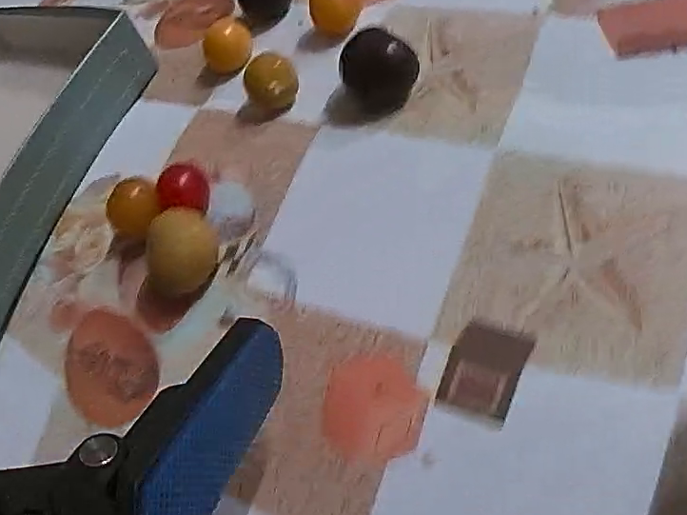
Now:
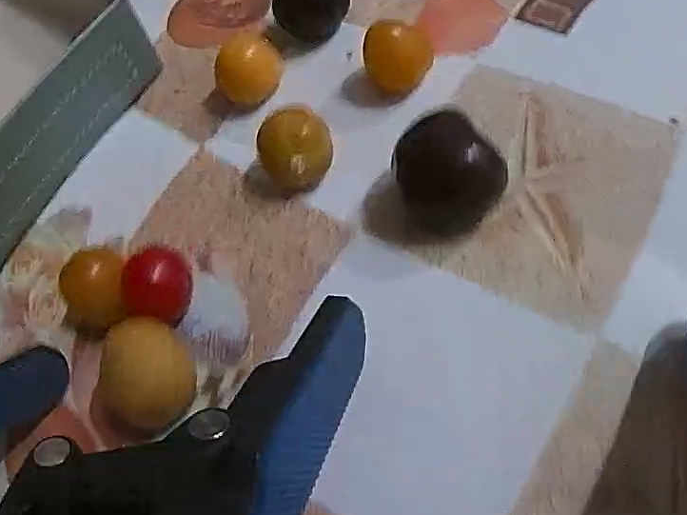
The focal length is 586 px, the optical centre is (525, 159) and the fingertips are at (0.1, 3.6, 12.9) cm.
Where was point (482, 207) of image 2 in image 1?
[406, 87]
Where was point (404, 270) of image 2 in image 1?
[358, 138]
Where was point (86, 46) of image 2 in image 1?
[96, 57]
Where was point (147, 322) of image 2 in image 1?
[181, 208]
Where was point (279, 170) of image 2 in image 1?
[262, 97]
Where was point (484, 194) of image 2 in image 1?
[405, 77]
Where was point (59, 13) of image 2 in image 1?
[58, 53]
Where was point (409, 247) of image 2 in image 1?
[360, 125]
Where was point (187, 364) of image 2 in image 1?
[213, 240]
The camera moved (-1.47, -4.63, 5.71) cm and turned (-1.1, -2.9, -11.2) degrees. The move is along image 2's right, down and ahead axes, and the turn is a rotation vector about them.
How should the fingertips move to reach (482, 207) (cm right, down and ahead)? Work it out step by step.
Match in image 1: (406, 87)
Lens distortion: small
Corrected for the turn = (406, 87) rotated by (1.1, 2.9, 11.2) degrees = (453, 57)
Disparity in y = 57 - 207 = -150 px
Pixels from centre = 57 - 159 = -102 px
Depth = (focal length * move down - pixels from centre * move ahead) / disparity = (586 * (-4.63) - (-102) * 5.71) / (-150) = (-2713.18 - (-582.42)) / (-150) = -2130.76 / (-150) = 14.2 cm
Right of the camera = (x - centre x) * depth / focal length = (482 - 525) * 14.2 / 586 = -1.0 cm
Down from the camera = (y - centre y) * depth / focal length = (207 - 159) * 14.2 / 586 = 1.2 cm
Offset = (right, down, depth) - fingertips = (-1.0, 1.2, 14.2) - (0.1, 3.6, 12.9) = (-1.1, -2.4, 1.3) cm
Between the fingers? no
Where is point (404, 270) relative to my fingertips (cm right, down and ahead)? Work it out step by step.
Match in image 1: (358, 138)
Lens distortion: small
Corrected for the turn = (358, 138) rotated by (1.1, 2.9, 11.2) degrees = (397, 98)
Disparity in y = 98 - 270 = -172 px
Pixels from centre = 98 - 159 = -61 px
Depth = (focal length * move down - pixels from centre * move ahead) / disparity = (586 * (-4.63) - (-61) * 5.71) / (-172) = (-2713.18 - (-348.31)) / (-172) = -2364.87 / (-172) = 13.7 cm
Right of the camera = (x - centre x) * depth / focal length = (404 - 525) * 13.7 / 586 = -2.8 cm
Down from the camera = (y - centre y) * depth / focal length = (270 - 159) * 13.7 / 586 = 2.6 cm
Offset = (right, down, depth) - fingertips = (-2.8, 2.6, 13.7) - (0.1, 3.6, 12.9) = (-2.9, -1.0, 0.8) cm
Between the fingers? maybe
